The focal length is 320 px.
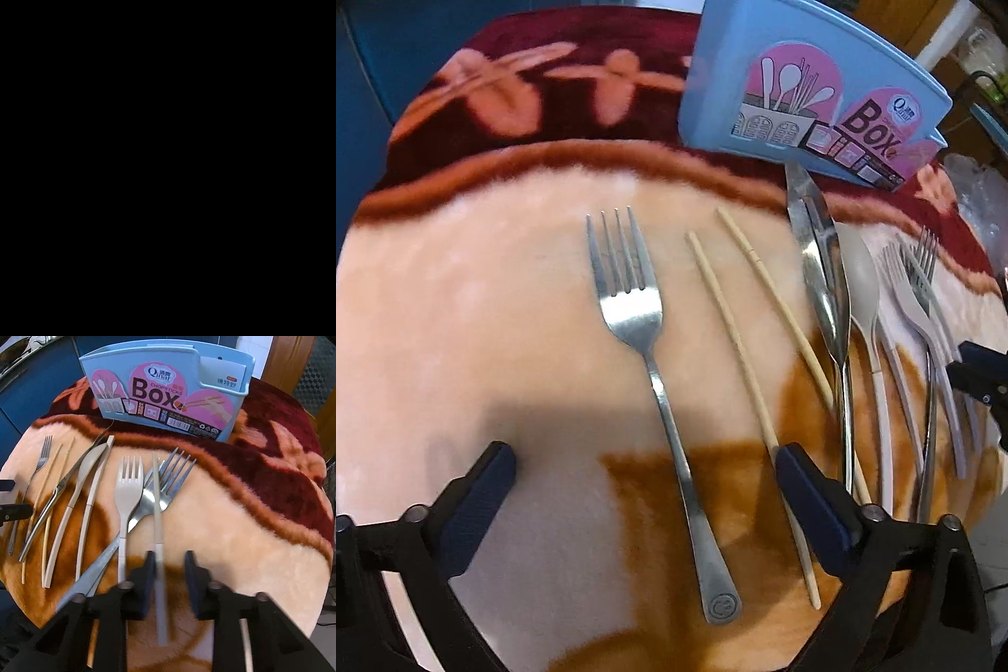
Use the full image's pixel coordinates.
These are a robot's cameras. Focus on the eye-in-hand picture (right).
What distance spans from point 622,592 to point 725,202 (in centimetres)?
17.7

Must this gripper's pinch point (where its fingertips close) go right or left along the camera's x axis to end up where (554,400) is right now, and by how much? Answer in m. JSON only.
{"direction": "left", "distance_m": 0.032}

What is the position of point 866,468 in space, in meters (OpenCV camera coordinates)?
(0.096, 0.062, 0.124)

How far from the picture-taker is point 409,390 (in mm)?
95

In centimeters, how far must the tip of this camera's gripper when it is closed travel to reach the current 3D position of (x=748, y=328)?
6.1

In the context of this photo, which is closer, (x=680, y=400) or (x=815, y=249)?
(x=680, y=400)

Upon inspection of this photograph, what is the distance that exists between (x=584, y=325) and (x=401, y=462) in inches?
3.84

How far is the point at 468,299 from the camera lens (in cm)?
10.9

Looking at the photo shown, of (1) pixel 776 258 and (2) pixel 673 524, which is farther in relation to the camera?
(1) pixel 776 258

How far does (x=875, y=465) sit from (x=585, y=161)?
206 mm

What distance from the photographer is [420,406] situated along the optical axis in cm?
9.5

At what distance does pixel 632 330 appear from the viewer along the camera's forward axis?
4.67 inches

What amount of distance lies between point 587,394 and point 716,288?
0.217ft

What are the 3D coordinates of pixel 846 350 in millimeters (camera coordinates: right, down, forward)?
(76, 5, 124)

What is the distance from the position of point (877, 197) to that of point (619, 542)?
0.863ft

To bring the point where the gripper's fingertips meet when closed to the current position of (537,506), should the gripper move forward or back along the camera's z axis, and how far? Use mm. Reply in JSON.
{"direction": "back", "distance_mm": 32}

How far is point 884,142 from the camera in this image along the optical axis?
14.2cm

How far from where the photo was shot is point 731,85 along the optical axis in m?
0.12

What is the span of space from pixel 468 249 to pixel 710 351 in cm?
11.2

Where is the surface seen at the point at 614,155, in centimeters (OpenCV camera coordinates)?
(-2.7, -9.2, 14.1)

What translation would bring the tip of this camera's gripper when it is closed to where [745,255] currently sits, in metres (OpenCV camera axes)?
(0.043, -0.078, 0.011)

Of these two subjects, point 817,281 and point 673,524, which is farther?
point 817,281

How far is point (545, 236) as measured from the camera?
12.2 cm

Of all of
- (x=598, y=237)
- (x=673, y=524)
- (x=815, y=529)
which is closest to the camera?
(x=815, y=529)

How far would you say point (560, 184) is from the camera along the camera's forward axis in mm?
130

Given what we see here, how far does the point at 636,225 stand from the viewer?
0.13 m

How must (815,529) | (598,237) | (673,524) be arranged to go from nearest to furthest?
1. (815,529)
2. (673,524)
3. (598,237)
